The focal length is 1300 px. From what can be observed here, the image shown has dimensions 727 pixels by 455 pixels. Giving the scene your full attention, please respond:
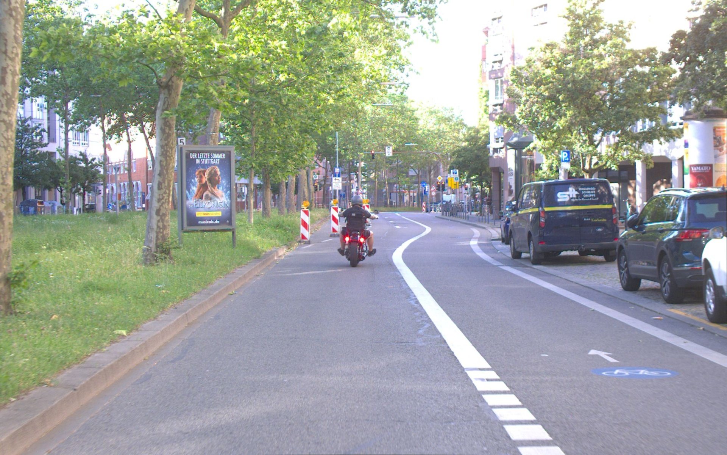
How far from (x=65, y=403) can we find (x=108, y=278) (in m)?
10.3

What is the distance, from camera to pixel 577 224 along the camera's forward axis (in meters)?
29.2

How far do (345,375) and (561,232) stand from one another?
61.9 ft

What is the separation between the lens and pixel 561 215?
2934 centimetres

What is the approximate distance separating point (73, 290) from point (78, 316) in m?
2.99

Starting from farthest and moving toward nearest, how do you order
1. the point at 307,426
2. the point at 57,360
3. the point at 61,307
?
the point at 61,307
the point at 57,360
the point at 307,426

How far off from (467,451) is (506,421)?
3.28 ft

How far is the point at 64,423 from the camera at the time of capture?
8.49m

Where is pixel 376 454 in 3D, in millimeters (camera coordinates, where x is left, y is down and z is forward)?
(-94, 1354, 7637)

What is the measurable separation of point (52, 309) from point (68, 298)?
4.79 feet

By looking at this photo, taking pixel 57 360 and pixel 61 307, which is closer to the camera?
pixel 57 360

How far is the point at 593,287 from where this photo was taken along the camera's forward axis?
877 inches

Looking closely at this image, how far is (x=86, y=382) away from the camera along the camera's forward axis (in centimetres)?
952

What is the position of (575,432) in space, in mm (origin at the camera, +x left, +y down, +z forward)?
(-1382, 1338, 8356)

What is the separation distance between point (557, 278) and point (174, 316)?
441 inches

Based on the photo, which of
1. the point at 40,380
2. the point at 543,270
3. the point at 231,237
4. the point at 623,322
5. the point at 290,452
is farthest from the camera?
the point at 231,237

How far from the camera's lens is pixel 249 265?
82.1 ft

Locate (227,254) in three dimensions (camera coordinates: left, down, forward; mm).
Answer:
(2792, 662, 27120)

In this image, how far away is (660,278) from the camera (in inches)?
773

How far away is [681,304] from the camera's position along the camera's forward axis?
18242 millimetres

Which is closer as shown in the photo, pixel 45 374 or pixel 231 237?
pixel 45 374

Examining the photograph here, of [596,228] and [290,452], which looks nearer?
[290,452]

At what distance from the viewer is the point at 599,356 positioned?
12.5 m
